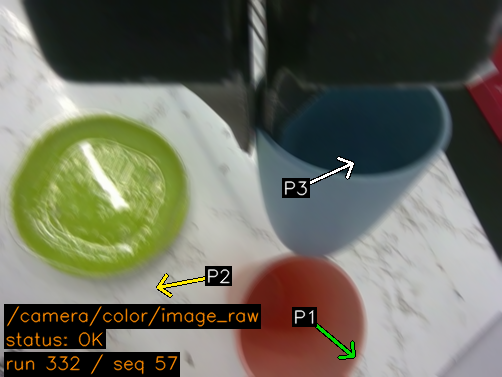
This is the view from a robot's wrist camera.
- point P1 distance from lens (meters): 0.191
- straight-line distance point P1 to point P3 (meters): 0.121
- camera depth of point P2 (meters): 0.292
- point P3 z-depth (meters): 0.173
